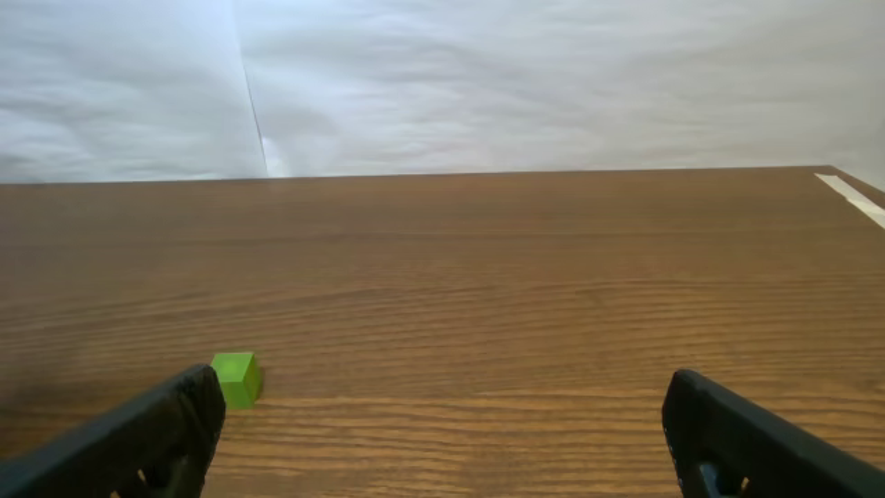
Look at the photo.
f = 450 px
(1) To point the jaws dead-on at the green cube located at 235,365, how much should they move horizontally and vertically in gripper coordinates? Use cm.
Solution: In the gripper frame, pointing the fingers straight at the green cube located at 235,365 calls for a shift of 14.1 cm left and 13.7 cm down.
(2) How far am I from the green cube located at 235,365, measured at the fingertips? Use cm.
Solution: The fingertips are 25.1 cm from the green cube located at 235,365.
